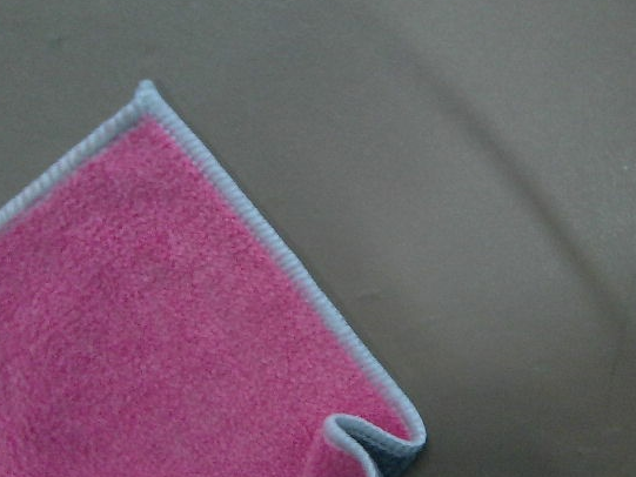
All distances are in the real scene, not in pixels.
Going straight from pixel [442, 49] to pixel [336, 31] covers 3.3 centimetres.
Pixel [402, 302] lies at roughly 18.1 centimetres from the camera.
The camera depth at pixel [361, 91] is 17.1 centimetres.
